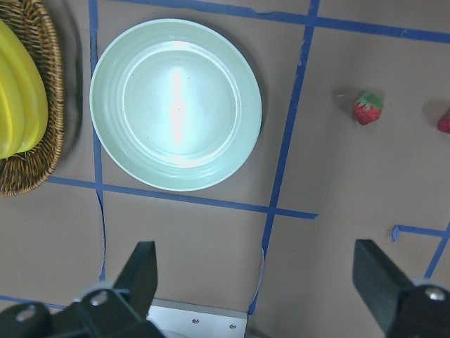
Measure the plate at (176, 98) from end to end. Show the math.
Physical size ≈ 19.5 cm
Edge pixels: (175, 19), (175, 190)
Size in the image = 190 - 19 = 171 px
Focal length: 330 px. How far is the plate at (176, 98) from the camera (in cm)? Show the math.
Distance from the camera = focal length * physical size / size in the image = 330 * 19.5 / 171 = 37.6 cm
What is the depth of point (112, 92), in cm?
37.9
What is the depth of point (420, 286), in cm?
10.7
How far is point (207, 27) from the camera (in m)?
0.357
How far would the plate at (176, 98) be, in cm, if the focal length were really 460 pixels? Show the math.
Distance from the camera = focal length * physical size / size in the image = 460 * 19.5 / 171 = 52.5 cm
